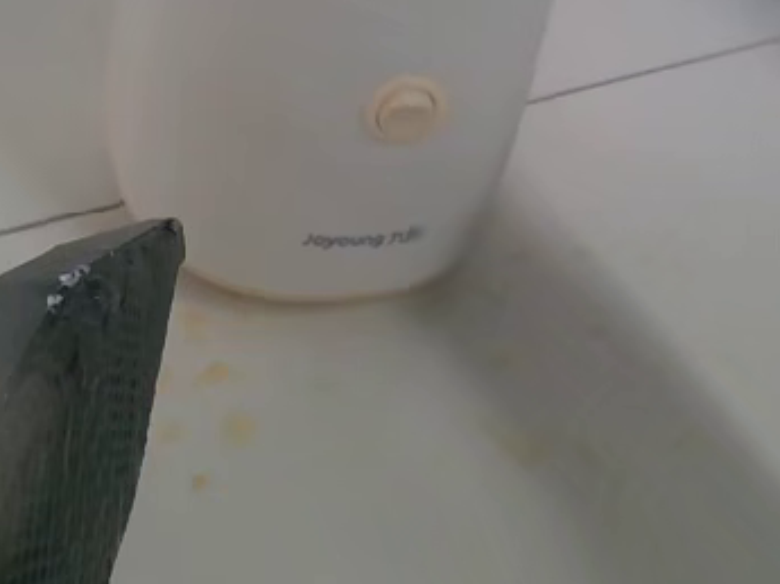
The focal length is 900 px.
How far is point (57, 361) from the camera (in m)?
0.07
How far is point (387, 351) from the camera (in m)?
0.26
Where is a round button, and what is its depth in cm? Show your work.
Location: (405, 109)
Endpoints: (392, 141), (422, 80)
Span in pixels = sqrt((422 - 392)^2 + (141 - 80)^2) = 68 px
True span: about 1.9 cm
Depth = focal length * true span / span in pixels = 900 * 1.9 / 68 = 25.1 cm
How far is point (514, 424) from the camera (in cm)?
25.6
